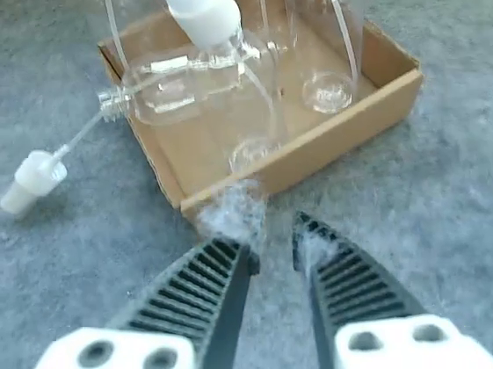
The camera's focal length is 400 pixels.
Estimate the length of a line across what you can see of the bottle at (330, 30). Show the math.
True span ≈ 3.9 cm
Edges: (290, 30), (362, 30)
Span in pixels = 362 - 290 = 72 px
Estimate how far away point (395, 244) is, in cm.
21.0
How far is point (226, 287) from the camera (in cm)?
9.9
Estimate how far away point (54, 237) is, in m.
0.242
